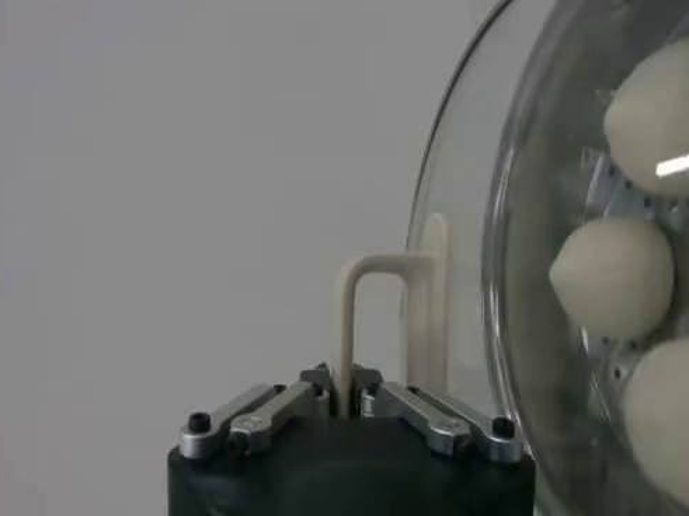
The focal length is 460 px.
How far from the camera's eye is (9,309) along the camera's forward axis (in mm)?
500

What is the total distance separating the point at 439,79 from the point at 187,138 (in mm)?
322

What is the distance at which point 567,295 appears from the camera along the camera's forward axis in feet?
0.91

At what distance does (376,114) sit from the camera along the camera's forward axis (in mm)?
574

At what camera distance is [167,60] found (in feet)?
1.84

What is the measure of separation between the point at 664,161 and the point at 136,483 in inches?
21.33

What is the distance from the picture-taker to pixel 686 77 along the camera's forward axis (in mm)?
220

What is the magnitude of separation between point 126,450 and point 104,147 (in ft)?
1.15

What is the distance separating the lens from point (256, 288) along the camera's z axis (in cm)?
53.2

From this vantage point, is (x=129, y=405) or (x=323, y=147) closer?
(x=129, y=405)

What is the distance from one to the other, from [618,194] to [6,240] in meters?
0.60

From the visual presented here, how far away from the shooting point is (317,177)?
558 mm

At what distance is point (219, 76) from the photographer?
0.56 meters

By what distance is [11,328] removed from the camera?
1.632ft

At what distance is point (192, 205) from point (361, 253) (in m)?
0.21

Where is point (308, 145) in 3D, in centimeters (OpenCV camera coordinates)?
(-4.5, -13.7, 56.2)

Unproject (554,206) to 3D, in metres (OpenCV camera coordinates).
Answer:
(0.147, -0.036, 0.331)

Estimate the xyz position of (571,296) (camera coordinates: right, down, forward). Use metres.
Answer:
(0.132, 0.023, 0.275)

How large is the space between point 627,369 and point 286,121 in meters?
0.44

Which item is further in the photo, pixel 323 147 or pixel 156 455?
pixel 323 147
